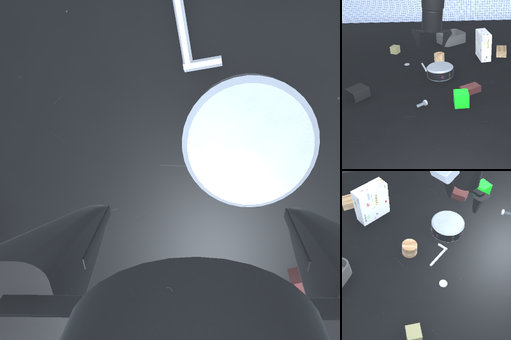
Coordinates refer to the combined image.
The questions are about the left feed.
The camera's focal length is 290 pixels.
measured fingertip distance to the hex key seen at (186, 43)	123 millimeters
